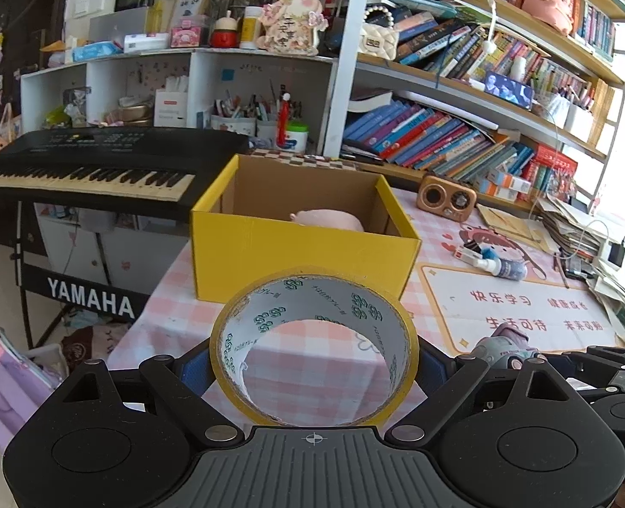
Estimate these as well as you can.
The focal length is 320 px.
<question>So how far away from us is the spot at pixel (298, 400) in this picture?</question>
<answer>Around 36.3 cm.</answer>
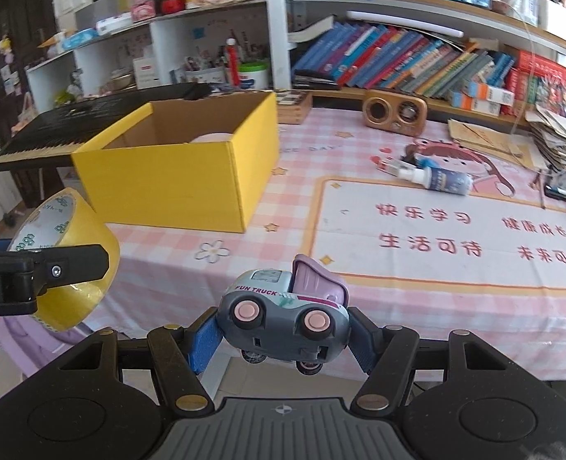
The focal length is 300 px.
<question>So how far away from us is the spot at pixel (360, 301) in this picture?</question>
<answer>Around 28.8 cm.</answer>
